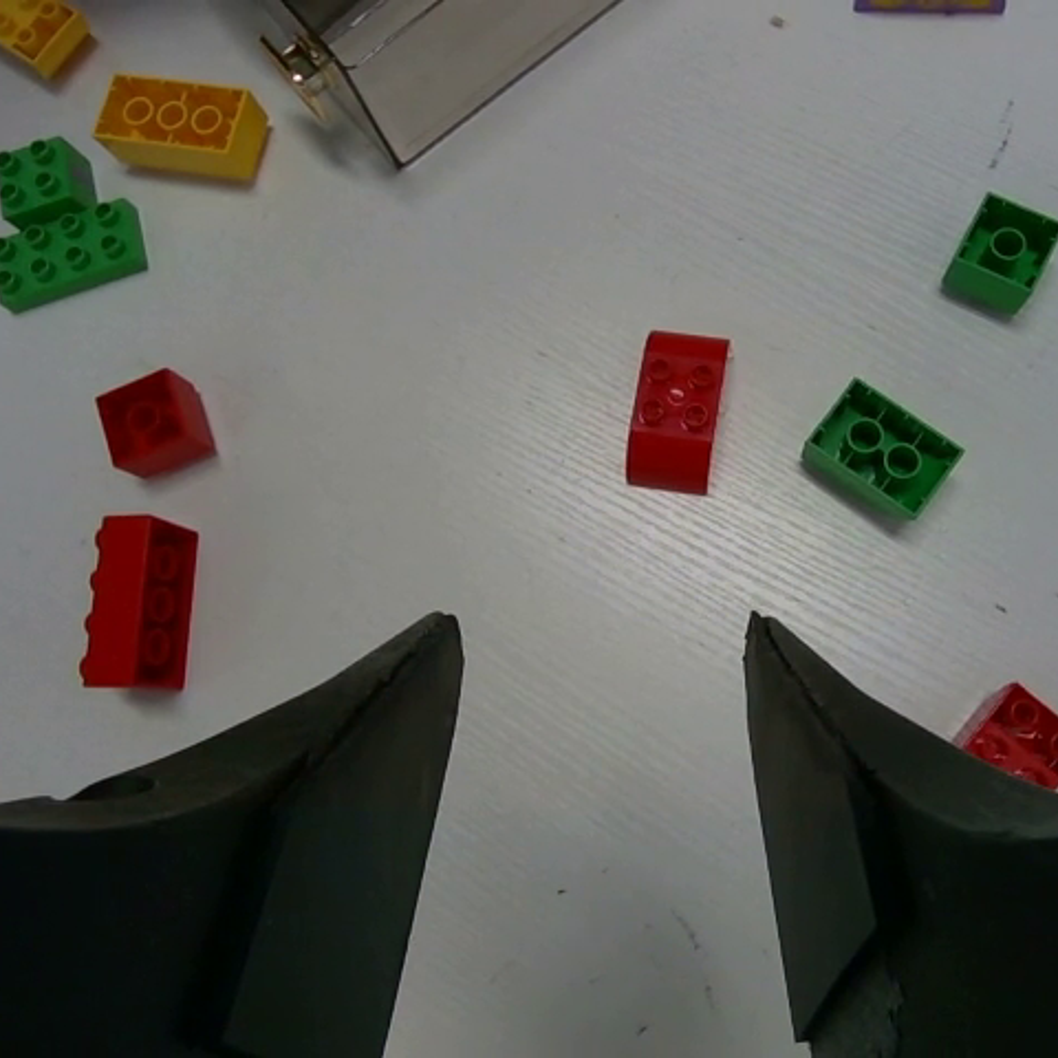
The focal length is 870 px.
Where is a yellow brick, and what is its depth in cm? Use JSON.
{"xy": [179, 126], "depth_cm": 36.5}
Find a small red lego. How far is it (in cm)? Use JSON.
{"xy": [684, 364], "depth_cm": 32.7}
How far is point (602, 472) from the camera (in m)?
0.340
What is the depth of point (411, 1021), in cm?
30.5
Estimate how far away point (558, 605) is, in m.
0.331
